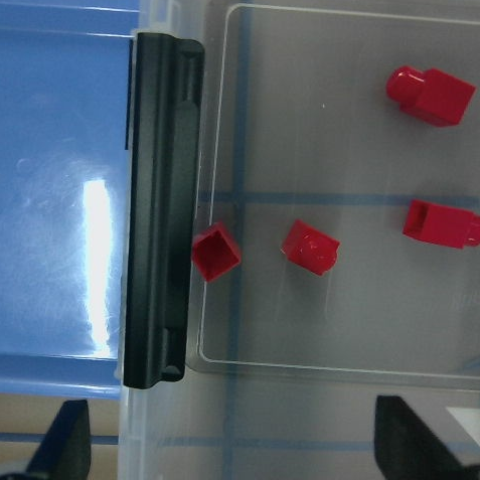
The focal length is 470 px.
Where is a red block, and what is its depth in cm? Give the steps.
Location: (433, 95)
Endpoints: (390, 76), (465, 110)
Size in the image = √((465 - 390)² + (110 - 76)²) = 82 px
True size ≈ 6.1 cm
Depth = focal length × true size / size in the image = 470 × 6.1 / 82 = 35.0 cm
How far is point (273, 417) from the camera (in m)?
0.435
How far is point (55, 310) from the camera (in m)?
0.422
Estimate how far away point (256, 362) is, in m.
0.426
